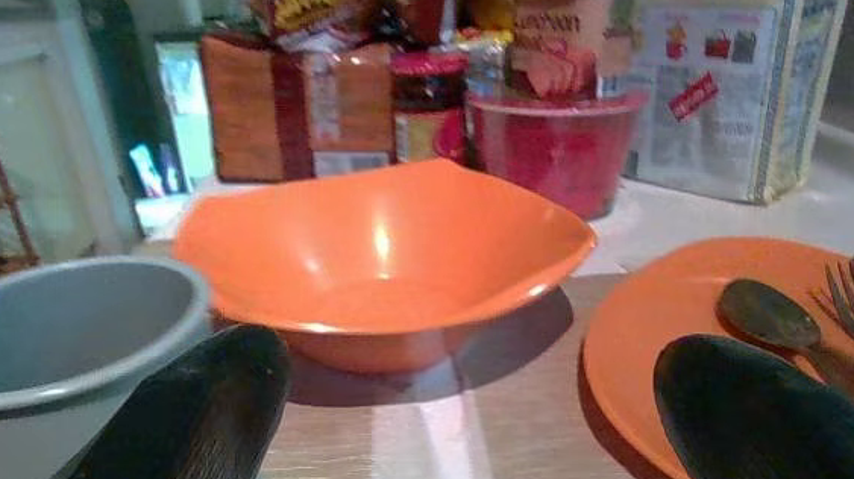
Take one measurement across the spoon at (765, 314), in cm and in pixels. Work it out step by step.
Actual size: about 4.9 cm
Opposite edges: (722, 293), (819, 342)
Size in pixels = sqrt((819 - 722)^2 + (342 - 293)^2) = 109 px
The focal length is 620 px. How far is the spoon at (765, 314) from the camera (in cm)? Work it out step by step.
Distance from the camera = focal length * actual size / size in pixels = 620 * 4.9 / 109 = 27.9 cm
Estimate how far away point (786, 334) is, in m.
0.284
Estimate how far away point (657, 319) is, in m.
0.300
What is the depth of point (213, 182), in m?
0.560
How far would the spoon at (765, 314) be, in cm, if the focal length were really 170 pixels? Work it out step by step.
Distance from the camera = focal length * actual size / size in pixels = 170 * 4.9 / 109 = 7.6 cm
